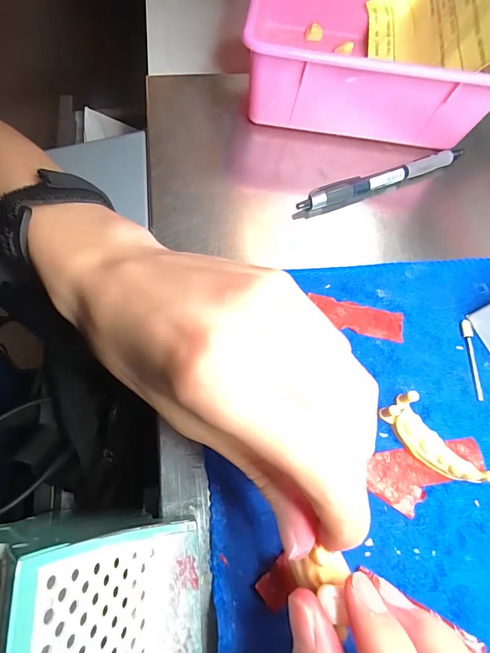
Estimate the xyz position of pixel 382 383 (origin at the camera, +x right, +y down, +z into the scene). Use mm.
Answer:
(78, 31, 228)

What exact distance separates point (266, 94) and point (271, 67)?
24 millimetres

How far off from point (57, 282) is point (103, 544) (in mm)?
113

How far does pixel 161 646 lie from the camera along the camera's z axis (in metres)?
0.169

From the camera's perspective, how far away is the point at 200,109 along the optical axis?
290 mm

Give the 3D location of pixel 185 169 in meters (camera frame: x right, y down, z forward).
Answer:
(-0.044, -0.116, 0.266)

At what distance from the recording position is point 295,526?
0.444ft

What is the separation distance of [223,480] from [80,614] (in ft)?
0.268

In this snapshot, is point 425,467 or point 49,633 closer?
point 49,633

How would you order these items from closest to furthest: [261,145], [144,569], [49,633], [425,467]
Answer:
[49,633], [144,569], [425,467], [261,145]

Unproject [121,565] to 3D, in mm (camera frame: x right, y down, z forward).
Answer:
(-54, 102, 164)

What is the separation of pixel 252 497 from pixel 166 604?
6.0 centimetres

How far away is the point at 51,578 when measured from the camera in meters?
0.138

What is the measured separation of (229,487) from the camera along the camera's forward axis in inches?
7.94

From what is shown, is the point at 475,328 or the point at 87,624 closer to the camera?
the point at 87,624

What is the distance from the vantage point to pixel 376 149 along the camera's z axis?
293 mm

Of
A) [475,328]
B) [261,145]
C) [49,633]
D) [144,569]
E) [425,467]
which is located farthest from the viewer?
[261,145]

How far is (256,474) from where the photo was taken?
141 mm

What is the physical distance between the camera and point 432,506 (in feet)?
0.685

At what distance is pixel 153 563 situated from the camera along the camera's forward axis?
0.580ft

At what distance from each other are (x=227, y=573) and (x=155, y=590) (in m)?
0.035

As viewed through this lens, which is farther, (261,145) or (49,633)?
(261,145)

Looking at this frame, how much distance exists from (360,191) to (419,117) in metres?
0.065
